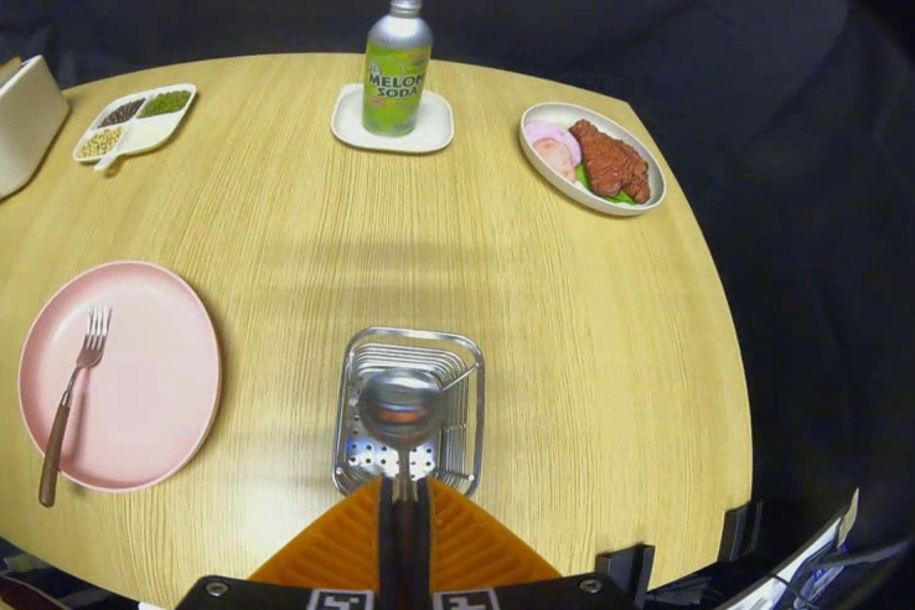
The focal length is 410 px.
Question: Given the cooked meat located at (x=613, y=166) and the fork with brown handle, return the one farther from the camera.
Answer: The cooked meat

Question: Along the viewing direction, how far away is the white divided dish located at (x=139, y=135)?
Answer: About 355 millimeters

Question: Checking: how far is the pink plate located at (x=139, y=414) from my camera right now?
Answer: About 250 millimeters

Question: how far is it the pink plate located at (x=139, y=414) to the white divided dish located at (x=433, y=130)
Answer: About 425 millimeters

